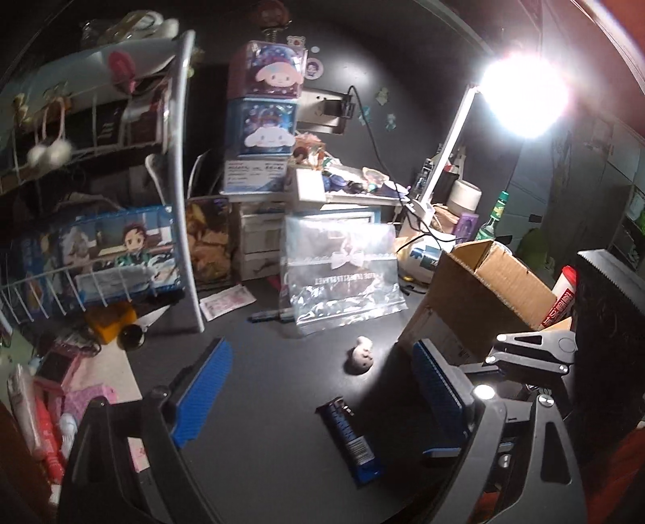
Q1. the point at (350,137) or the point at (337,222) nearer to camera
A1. the point at (337,222)

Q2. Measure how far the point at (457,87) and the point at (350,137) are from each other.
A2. 16.3 inches

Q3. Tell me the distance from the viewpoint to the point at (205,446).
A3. 7.7 inches

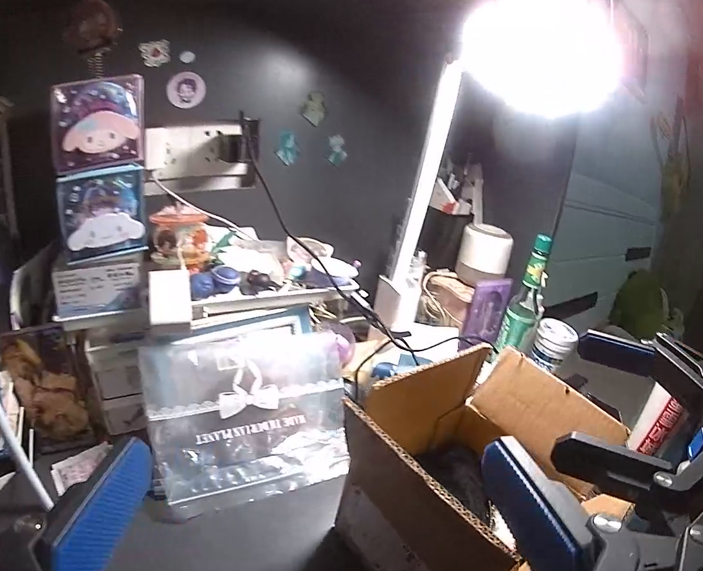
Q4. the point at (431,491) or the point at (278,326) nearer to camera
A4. the point at (431,491)

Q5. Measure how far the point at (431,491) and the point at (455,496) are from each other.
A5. 5.9 inches

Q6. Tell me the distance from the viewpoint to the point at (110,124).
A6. 11.2 inches

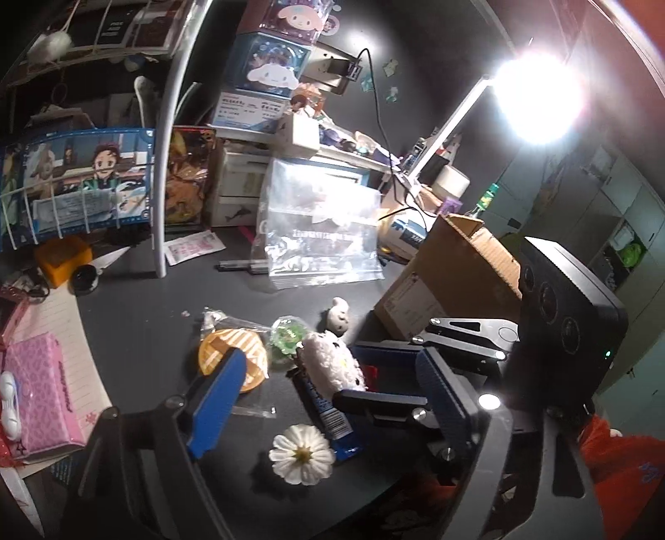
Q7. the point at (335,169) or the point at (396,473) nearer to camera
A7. the point at (396,473)

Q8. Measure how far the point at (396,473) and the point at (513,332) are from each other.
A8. 7.5 inches

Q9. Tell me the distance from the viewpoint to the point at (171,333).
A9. 8.8 inches

